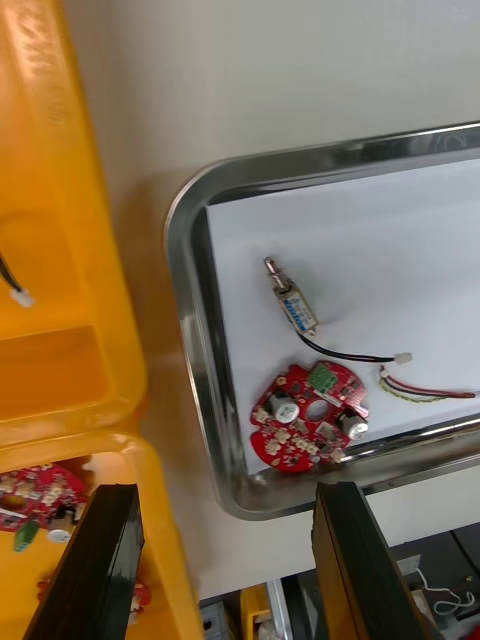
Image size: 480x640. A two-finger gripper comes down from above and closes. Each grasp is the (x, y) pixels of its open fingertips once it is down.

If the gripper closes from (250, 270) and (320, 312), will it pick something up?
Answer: No

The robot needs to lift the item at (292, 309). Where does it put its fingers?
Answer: [[260, 307], [311, 275]]

